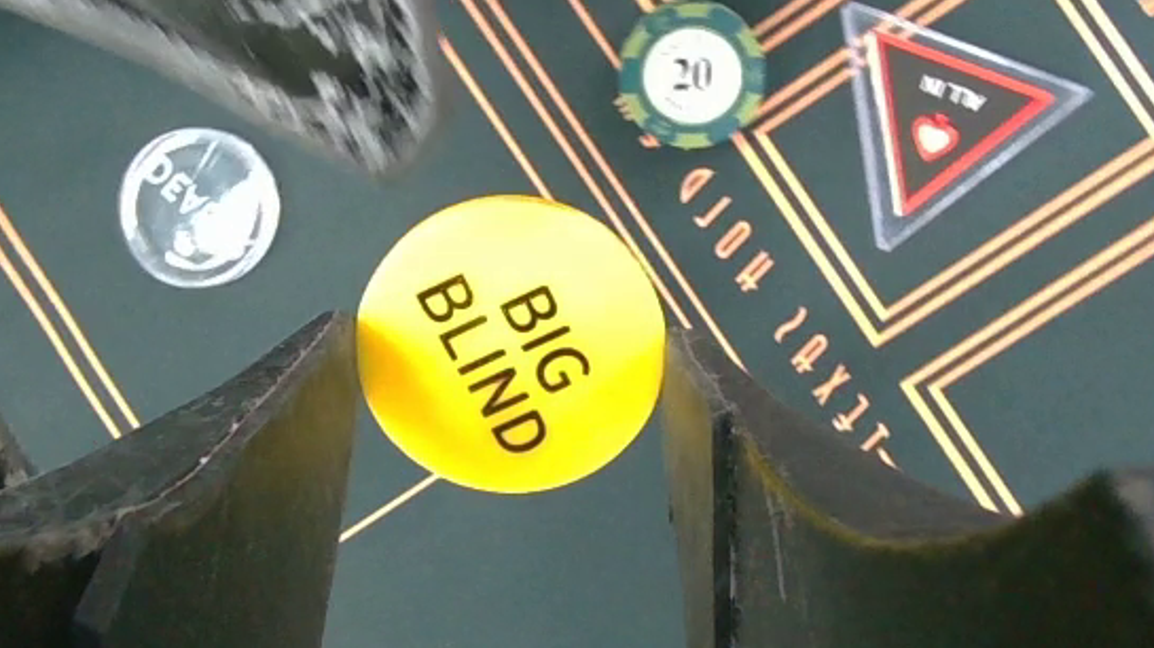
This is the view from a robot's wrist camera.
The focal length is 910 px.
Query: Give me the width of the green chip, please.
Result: approximately 1.5 inches
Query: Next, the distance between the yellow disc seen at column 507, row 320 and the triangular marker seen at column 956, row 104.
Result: approximately 6.9 inches
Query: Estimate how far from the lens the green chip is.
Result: approximately 9.9 inches
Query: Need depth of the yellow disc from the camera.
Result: approximately 5.6 inches
